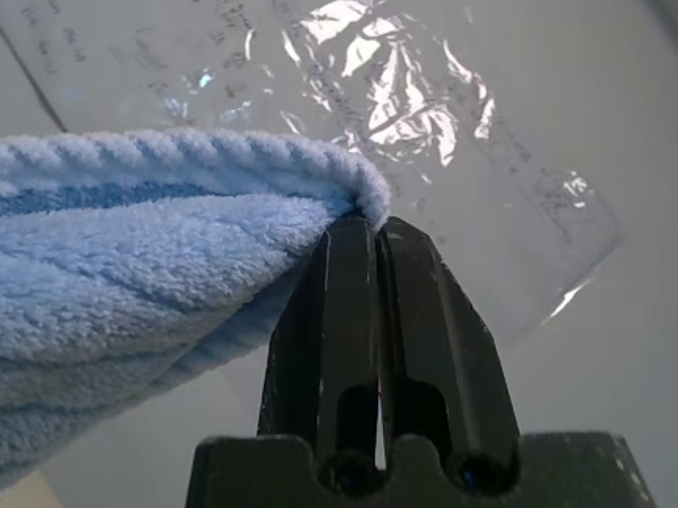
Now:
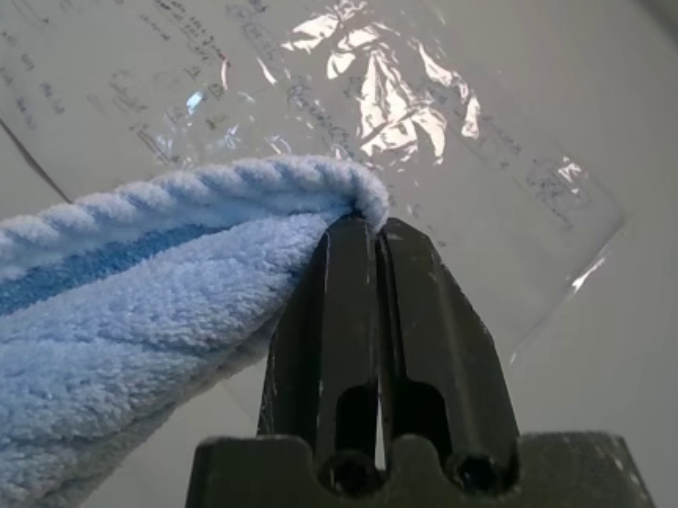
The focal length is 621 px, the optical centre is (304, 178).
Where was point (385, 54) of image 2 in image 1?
[409, 45]
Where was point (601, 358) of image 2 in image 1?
[582, 370]
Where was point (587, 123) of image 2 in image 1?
[598, 139]
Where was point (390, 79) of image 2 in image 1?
[411, 70]
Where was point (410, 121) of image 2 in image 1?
[426, 115]
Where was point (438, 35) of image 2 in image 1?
[462, 33]
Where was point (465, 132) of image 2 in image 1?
[478, 133]
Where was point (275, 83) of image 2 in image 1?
[297, 60]
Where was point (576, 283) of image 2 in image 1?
[567, 295]
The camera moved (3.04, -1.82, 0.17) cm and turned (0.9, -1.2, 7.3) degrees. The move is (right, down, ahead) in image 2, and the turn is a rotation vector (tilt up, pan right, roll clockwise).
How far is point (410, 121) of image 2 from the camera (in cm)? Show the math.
Same point in image 1: (426, 115)
Lens distortion: small
Corrected for the turn = (426, 115) rotated by (-0.9, 1.2, -7.3) degrees = (431, 109)
Shift in x = 431 − 410 = 21 px
Pixels from centre = 431 − 304 = 127 px
Depth = (focal length × move right − pixels from centre × move ahead) ÷ shift = (621 × 3.04 − 127 × 0.17) ÷ 21 = (1887.84 − 21.59) ÷ 21 = 1866.25 ÷ 21 = 88.9 cm
